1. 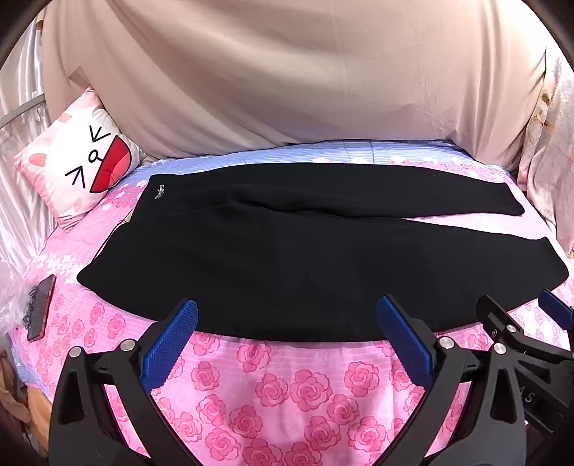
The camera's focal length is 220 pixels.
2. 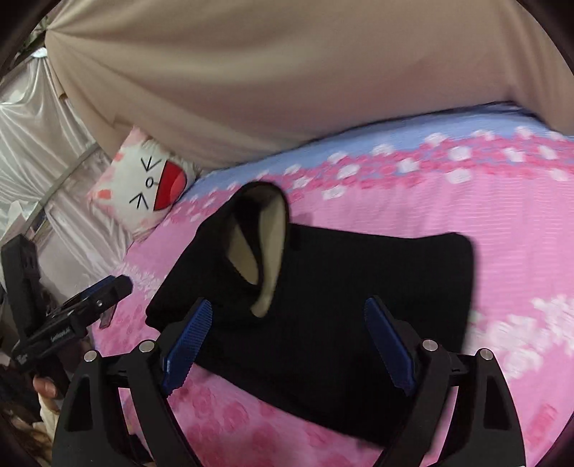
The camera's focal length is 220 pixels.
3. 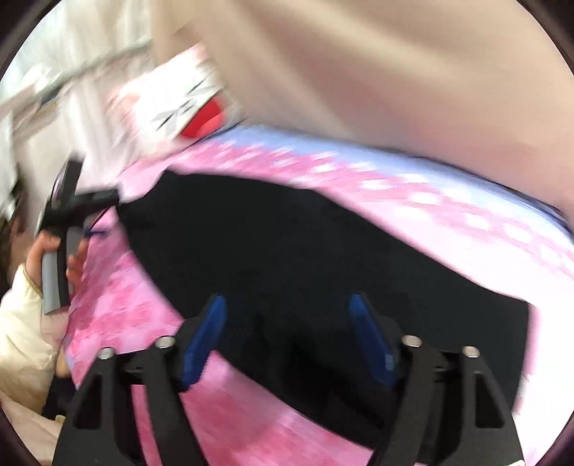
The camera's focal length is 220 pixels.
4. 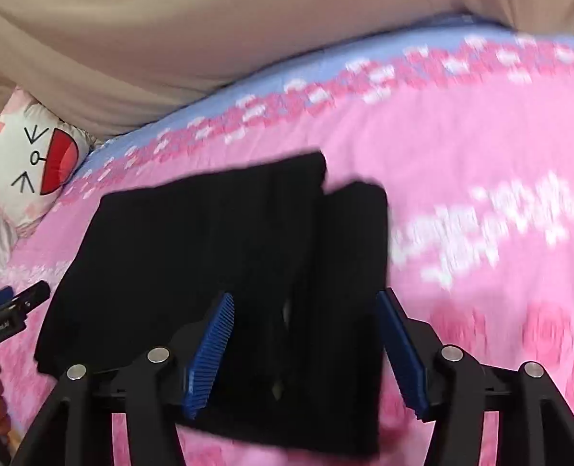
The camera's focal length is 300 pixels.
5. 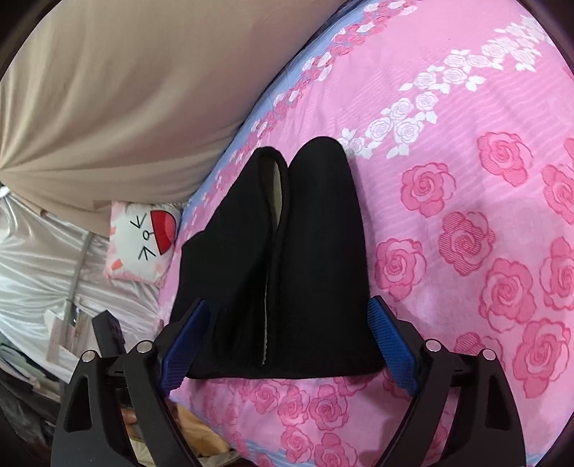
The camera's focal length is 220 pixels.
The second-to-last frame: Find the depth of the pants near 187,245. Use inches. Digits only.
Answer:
8
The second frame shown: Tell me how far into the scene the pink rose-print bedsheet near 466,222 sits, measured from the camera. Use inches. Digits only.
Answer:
7
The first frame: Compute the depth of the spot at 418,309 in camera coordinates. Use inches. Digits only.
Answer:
8
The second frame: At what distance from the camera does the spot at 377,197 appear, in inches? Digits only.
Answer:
11
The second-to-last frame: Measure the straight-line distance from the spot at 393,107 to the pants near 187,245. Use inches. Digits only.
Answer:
10
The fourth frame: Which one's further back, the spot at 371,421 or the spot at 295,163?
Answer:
spot at 295,163
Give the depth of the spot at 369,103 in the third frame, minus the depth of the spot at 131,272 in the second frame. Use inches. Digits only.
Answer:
-9
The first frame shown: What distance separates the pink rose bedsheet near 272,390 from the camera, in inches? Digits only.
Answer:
6
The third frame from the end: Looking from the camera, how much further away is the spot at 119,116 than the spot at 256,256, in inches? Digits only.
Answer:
10
